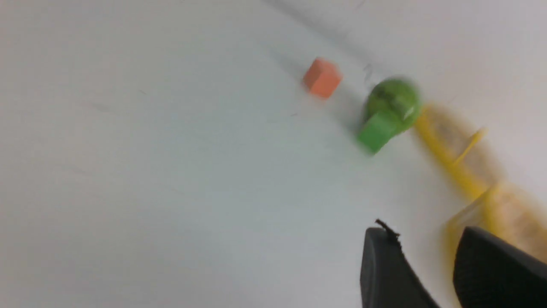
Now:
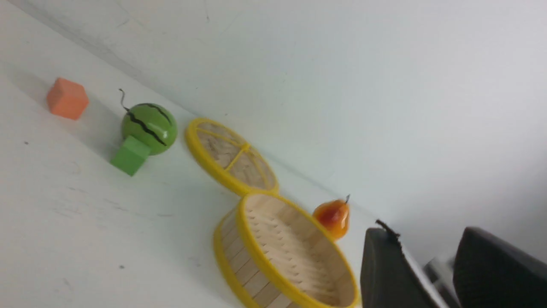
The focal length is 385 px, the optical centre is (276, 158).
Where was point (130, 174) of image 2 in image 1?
[373, 152]
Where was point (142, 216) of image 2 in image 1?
[390, 190]
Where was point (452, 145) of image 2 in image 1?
out of view
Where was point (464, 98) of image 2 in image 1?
out of view
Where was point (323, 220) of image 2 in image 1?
out of view
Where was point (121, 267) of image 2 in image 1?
hidden
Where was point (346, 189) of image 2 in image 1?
out of view
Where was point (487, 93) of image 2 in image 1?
out of view
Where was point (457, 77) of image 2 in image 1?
out of view
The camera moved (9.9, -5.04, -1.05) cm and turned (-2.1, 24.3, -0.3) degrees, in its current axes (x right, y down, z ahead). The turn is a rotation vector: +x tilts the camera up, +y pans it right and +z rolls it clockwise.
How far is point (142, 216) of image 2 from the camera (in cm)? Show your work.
Match in image 1: (390, 190)
Lens distortion: small
Corrected for the turn = (390, 190) rotated by (2.1, -24.3, 0.3) degrees = (223, 175)
Parallax in x = 223 - 142 = 81 px
Pixels from centre = 223 - 276 = -53 px
Depth = (focal length * move right - pixels from centre * move ahead) / parallax = (385 * 9.9 - (-53) * (-1.05)) / 81 = (3811.5 - 55.65) / 81 = 3755.85 / 81 = 46.4 cm
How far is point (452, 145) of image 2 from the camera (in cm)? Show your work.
Match in image 1: out of view, so can't triangulate
Depth by eye ≈ 103.2 cm
